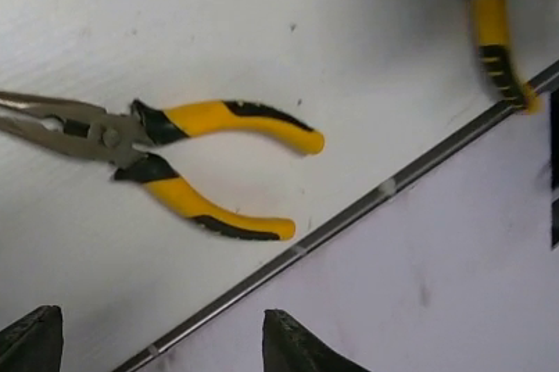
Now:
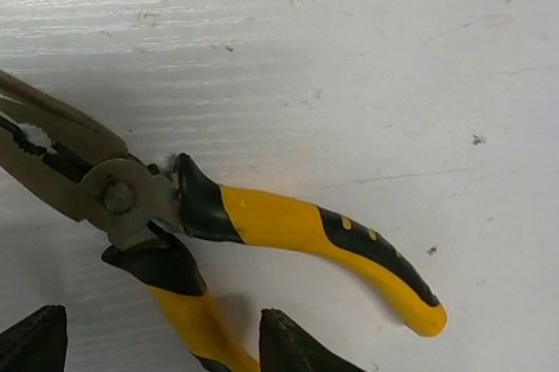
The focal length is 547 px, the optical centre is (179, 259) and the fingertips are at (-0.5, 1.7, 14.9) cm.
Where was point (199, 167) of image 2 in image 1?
[147, 104]
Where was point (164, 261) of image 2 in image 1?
[149, 165]
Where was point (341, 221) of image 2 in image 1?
[237, 103]
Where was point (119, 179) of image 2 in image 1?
[108, 126]
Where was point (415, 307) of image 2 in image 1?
[303, 137]
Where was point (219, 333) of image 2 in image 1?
[198, 197]
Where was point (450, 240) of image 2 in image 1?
[306, 92]
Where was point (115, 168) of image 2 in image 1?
[103, 121]
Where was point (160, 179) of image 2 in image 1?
[129, 119]
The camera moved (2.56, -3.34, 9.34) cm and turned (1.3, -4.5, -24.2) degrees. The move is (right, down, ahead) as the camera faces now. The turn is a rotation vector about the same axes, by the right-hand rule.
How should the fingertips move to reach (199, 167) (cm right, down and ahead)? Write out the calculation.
In image 1: (147, 104)
Lens distortion: small
Without the rotation = (147, 104) rotated by (-1.3, 4.5, 24.2) degrees = (252, 126)
Shift in x = 252 − 199 = 53 px
Pixels from centre = 252 − 179 = 73 px
Depth = (focal length × move right − pixels from centre × move ahead) / shift = (547 × 2.56 − 73 × 9.34) / 53 = (1400.32 − 681.82) / 53 = 718.5 / 53 = 13.6 cm
Right of the camera = (x − centre x) × depth / focal length = (199 − 179) × 13.6 / 547 = 0.5 cm
Down from the camera = (y − centre y) × depth / focal length = (167 − 259) × 13.6 / 547 = -2.3 cm
From the fingertips = (right, down, depth) − fingertips = (0.5, -2.3, 13.6) − (-0.5, 1.7, 14.9) = (1.0, -4.0, -1.3) cm
Would the fingertips close on that exact spot? no
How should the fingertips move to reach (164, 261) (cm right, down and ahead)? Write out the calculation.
In image 1: (149, 165)
Lens distortion: small
Without the rotation = (149, 165) rotated by (-1.3, 4.5, 24.2) degrees = (229, 182)
Shift in y = 182 − 261 = -79 px
Pixels from centre = 182 − 259 = -77 px
Depth = (focal length × move down − pixels from centre × move ahead) / shift = (547 × (-3.34) − (-77) × 9.34) / (-79) = (-1826.98 − (-719.18)) / (-79) = -1107.8 / (-79) = 14.0 cm
Right of the camera = (x − centre x) × depth / focal length = (164 − 179) × 14.0 / 547 = -0.4 cm
Down from the camera = (y − centre y) × depth / focal length = (261 − 259) × 14.0 / 547 = 0.1 cm
From the fingertips = (right, down, depth) − fingertips = (-0.4, 0.1, 14.0) − (-0.5, 1.7, 14.9) = (0.1, -1.6, -0.9) cm
Would the fingertips close on that exact spot? maybe
